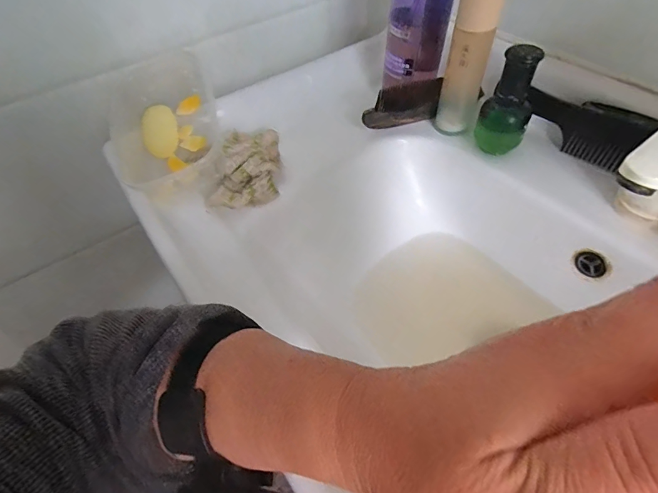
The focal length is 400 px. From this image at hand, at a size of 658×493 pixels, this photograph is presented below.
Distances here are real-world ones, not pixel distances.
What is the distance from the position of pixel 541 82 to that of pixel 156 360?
0.505 meters

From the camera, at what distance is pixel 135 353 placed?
8.40 inches

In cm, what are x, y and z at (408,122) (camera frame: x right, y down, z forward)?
(9.6, -15.3, 49.6)

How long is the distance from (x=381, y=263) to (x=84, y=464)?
0.358 m

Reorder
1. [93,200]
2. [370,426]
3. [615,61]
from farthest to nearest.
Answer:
[93,200] → [615,61] → [370,426]

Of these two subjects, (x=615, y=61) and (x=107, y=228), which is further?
(x=107, y=228)

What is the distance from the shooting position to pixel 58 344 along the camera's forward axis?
0.782 ft

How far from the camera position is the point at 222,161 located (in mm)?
413

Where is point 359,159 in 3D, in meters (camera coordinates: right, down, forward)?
(0.034, -0.102, 0.466)

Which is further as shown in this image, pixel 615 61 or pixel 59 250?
pixel 59 250

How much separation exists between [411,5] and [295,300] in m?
0.343

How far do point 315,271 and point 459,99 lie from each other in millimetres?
255

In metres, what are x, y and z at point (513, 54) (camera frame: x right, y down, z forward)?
(0.176, -0.185, 0.394)

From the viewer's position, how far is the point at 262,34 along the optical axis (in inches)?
21.86

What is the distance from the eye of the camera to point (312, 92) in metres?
0.504

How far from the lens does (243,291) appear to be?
414mm

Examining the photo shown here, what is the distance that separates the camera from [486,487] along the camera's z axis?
0.369ft

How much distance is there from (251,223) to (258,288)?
7.1 cm

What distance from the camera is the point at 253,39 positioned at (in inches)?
21.64

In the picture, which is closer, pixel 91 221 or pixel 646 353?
pixel 646 353

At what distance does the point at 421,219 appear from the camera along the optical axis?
500 mm

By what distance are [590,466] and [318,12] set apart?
63.4cm

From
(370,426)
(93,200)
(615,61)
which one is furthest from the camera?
(93,200)
